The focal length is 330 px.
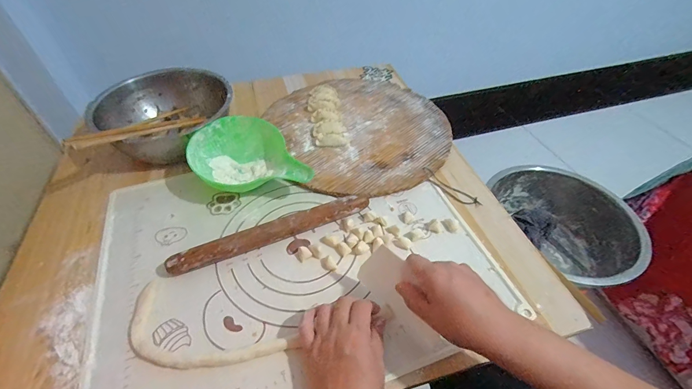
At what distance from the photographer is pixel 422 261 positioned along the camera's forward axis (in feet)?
1.124

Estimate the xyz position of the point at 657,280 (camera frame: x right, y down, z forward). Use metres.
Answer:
(0.714, 0.197, 0.760)

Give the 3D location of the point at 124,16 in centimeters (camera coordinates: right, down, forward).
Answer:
(-60.4, -48.4, 90.3)

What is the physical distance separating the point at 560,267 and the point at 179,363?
2.291 ft

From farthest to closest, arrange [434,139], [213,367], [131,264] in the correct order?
[434,139]
[131,264]
[213,367]

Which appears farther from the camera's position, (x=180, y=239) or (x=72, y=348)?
(x=180, y=239)

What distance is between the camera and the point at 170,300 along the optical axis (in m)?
0.405

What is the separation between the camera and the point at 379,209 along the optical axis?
510mm

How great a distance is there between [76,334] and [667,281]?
3.575 feet

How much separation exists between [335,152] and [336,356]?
13.68 inches

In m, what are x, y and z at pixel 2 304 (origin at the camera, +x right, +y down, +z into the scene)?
(-0.420, 0.134, 0.405)

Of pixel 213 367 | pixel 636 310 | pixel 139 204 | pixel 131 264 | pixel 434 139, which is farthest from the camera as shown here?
pixel 636 310

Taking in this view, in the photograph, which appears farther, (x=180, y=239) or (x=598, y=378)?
(x=180, y=239)

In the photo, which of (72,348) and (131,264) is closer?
(72,348)

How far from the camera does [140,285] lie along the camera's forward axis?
16.34 inches

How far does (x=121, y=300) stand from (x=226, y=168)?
0.241 m

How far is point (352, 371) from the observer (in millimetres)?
307

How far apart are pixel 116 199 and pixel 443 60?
158.8cm

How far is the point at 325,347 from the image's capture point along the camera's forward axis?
0.331 metres

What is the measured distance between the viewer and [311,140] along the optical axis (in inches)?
23.61

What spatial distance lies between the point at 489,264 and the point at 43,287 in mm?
573

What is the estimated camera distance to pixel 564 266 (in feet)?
2.251

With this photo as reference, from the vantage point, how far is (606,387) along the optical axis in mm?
259
